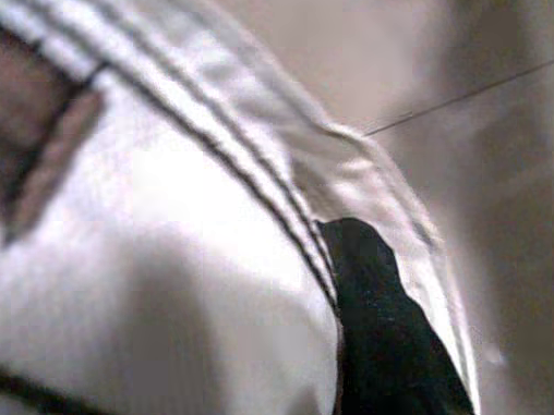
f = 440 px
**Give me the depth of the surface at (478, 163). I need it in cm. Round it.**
87 cm

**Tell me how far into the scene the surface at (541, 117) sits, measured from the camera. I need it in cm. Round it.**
93 cm

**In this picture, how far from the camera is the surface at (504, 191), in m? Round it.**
0.87 m

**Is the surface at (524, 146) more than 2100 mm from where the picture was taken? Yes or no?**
no

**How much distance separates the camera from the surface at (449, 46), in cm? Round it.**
93 cm

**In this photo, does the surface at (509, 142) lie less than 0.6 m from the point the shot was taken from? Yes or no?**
no

